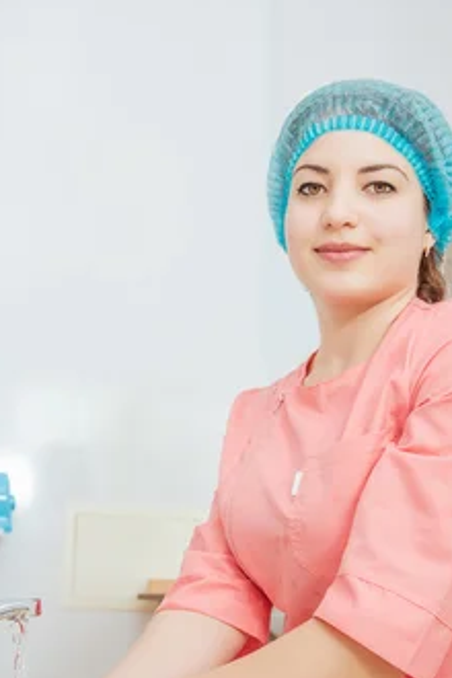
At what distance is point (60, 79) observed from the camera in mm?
2170

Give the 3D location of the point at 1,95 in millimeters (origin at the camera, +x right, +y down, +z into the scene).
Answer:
(-492, -530, 2118)

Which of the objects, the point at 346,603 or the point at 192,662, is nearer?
the point at 346,603

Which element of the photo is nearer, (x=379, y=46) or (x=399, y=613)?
(x=399, y=613)

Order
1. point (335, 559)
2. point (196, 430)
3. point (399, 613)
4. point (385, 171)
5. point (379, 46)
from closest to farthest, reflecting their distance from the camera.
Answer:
point (399, 613) → point (335, 559) → point (385, 171) → point (196, 430) → point (379, 46)

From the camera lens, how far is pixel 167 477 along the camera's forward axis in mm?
2016

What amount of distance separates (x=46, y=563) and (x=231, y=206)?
90 centimetres

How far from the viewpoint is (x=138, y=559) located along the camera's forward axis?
194 cm

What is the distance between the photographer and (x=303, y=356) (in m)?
2.26

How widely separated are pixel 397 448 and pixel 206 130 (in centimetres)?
162

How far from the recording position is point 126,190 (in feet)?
7.03

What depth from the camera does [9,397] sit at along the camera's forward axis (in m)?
1.95

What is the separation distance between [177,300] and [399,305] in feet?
3.90

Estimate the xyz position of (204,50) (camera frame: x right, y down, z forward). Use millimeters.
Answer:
(-51, -683, 2295)

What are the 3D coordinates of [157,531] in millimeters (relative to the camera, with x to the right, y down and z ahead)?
(-144, 404, 1973)

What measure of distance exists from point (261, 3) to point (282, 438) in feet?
5.66

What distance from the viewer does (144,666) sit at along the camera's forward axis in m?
0.85

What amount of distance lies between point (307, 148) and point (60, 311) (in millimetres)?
1118

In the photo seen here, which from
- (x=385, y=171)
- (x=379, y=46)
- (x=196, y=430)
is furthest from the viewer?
(x=379, y=46)

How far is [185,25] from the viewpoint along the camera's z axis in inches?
90.5

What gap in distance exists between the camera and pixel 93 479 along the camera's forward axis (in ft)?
6.46

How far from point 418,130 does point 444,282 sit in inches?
7.3

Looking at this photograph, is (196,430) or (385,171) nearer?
(385,171)
